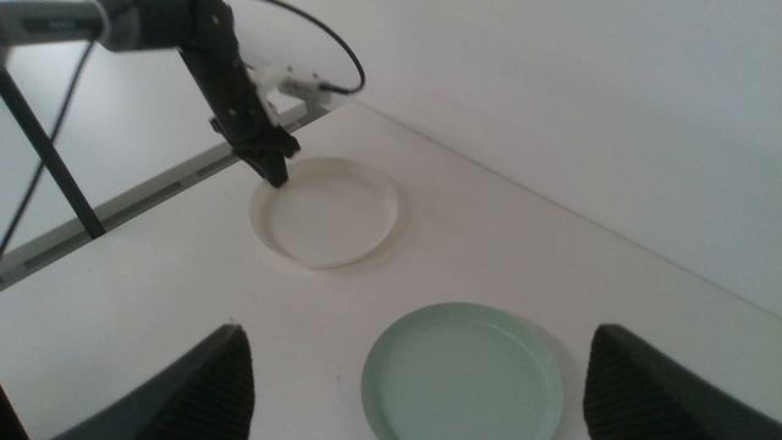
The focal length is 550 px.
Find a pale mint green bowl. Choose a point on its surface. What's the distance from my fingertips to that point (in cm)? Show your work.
Where the fingertips would meet: at (422, 366), depth ≈ 11.9 cm
Pale mint green bowl: at (462, 378), depth ≈ 53.2 cm
Ahead = object depth - fingertip depth = 53.2 - 11.9 = 41.3 cm
Right of the fingertips ≈ 6.2 cm
Down from the fingertips ≈ 12.1 cm
Straight-line distance = √(ahead² + right² + down²) = √(41.3² + 6.2² + 12.1²) = 43.5 cm
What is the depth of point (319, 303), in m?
0.61
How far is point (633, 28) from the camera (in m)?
0.51
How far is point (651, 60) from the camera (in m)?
0.52
